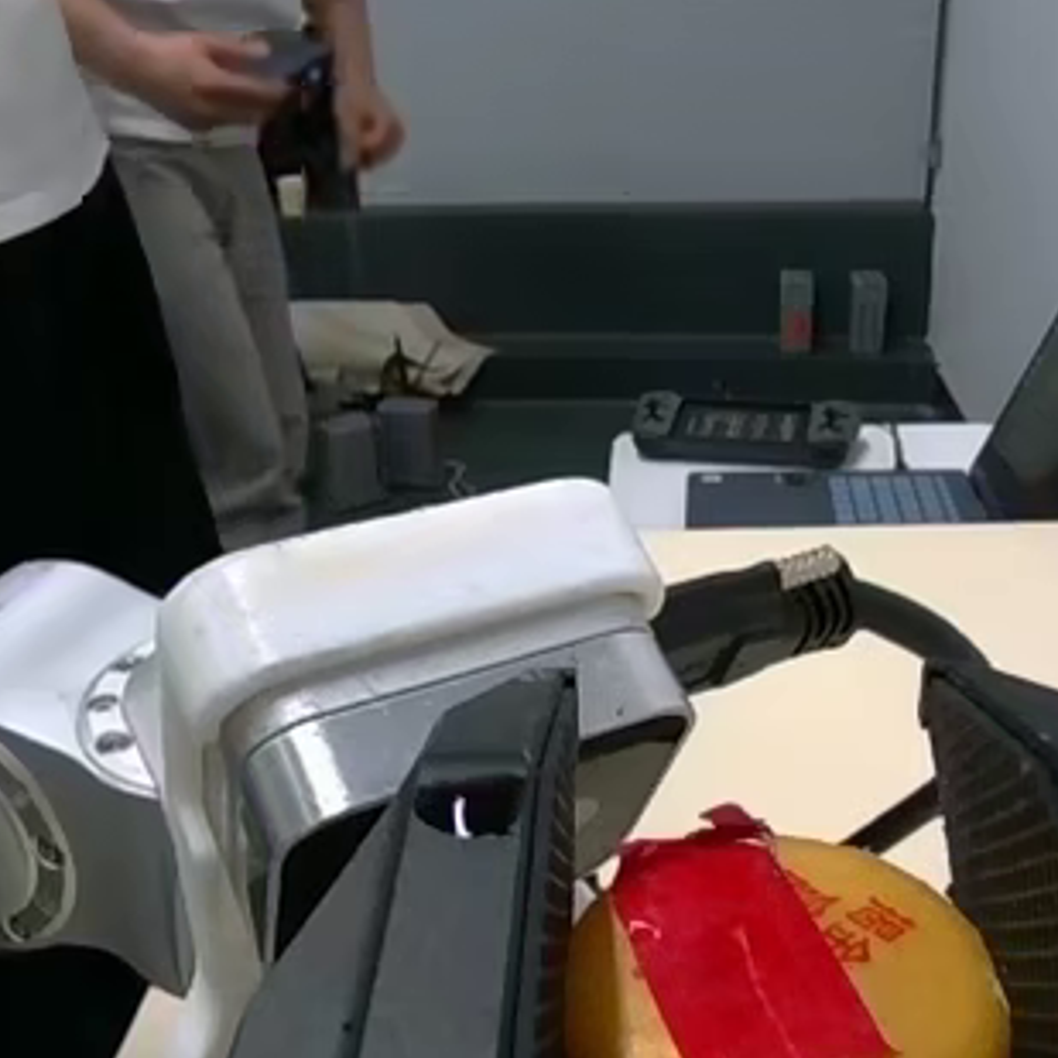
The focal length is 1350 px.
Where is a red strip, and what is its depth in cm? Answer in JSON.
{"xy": [754, 998], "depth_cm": 8.0}
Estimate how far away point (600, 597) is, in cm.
13.1
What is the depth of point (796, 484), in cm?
120.9
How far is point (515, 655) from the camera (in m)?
0.126
